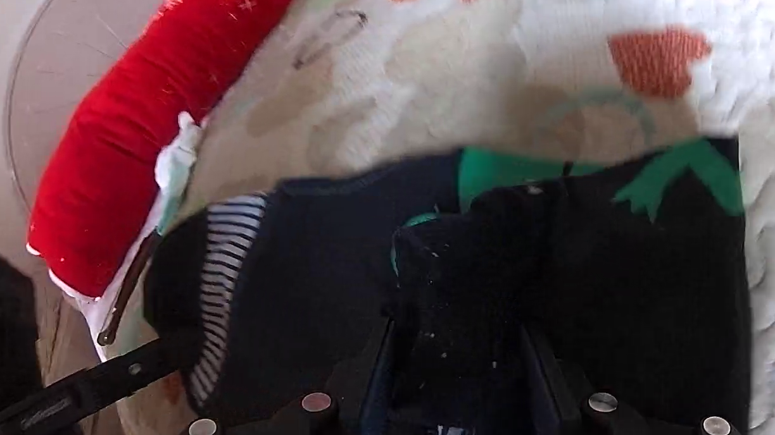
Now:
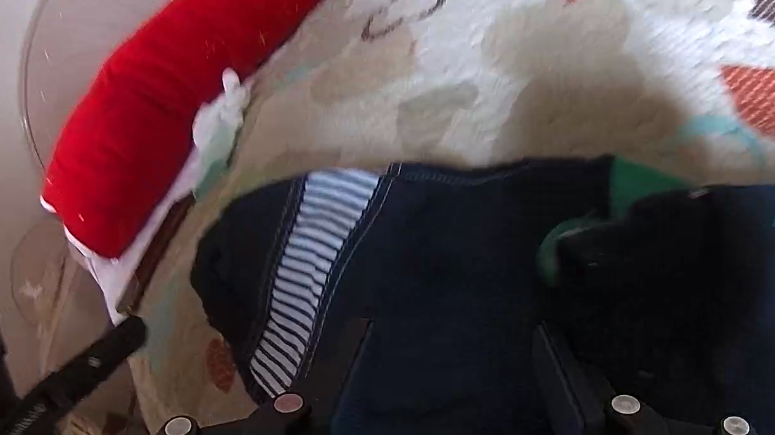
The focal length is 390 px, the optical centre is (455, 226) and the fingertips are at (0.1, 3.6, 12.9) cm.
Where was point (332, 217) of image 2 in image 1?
[233, 241]
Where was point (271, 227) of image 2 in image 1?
[191, 257]
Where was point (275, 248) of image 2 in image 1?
[196, 275]
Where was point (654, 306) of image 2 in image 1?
[498, 293]
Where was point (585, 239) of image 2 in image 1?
[417, 232]
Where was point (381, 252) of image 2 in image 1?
[269, 268]
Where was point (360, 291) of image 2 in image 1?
[252, 302]
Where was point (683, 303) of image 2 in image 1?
[529, 288]
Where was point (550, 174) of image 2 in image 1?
[408, 173]
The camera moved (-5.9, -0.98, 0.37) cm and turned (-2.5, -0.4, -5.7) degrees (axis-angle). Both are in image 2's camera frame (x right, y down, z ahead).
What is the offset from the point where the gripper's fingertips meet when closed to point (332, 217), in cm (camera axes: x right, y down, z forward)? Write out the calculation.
Same point in image 1: (233, 241)
Lens distortion: too large to triangulate
Estimated depth ≈ 18.8 cm
Right of the camera ≈ -6.1 cm
Down from the camera ≈ -0.4 cm
Offset = (right, down, depth) - fingertips = (-6.1, -0.4, 18.8) - (0.1, 3.6, 12.9) = (-6.2, -4.0, 5.9) cm
Is that point where the fingertips would close? no
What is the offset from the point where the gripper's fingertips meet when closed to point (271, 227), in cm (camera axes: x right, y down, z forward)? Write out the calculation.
Same point in image 1: (191, 257)
Lens distortion: too large to triangulate
Estimated depth ≈ 19.8 cm
Right of the camera ≈ -10.1 cm
Down from the camera ≈ 0.1 cm
Offset = (right, down, depth) - fingertips = (-10.1, 0.1, 19.8) - (0.1, 3.6, 12.9) = (-10.2, -3.5, 6.9) cm
Is that point where the fingertips would close? no
